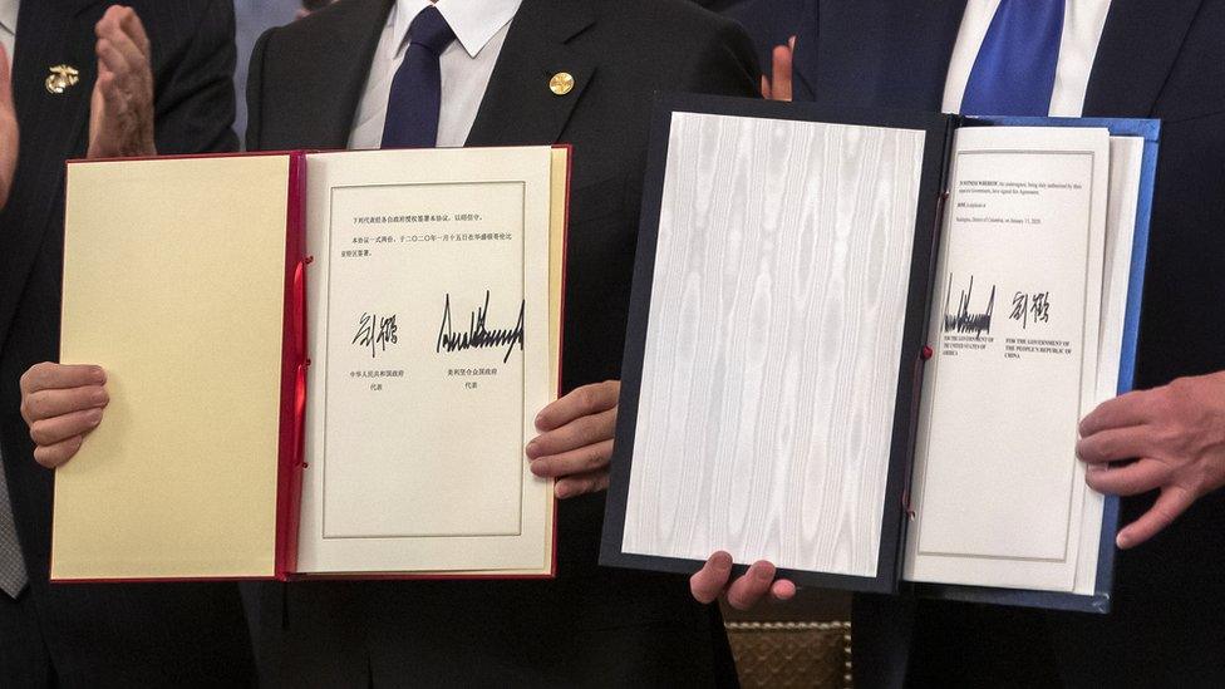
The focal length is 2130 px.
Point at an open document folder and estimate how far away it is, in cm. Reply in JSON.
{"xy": [880, 345], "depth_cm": 176.1}
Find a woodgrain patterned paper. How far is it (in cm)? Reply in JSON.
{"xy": [772, 343], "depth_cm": 177.4}
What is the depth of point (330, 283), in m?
1.88
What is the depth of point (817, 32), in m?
2.04
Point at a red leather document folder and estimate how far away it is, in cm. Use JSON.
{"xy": [315, 365], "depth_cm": 188.3}
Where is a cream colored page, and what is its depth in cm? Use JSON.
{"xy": [1012, 360], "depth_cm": 174.2}
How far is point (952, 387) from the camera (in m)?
1.75
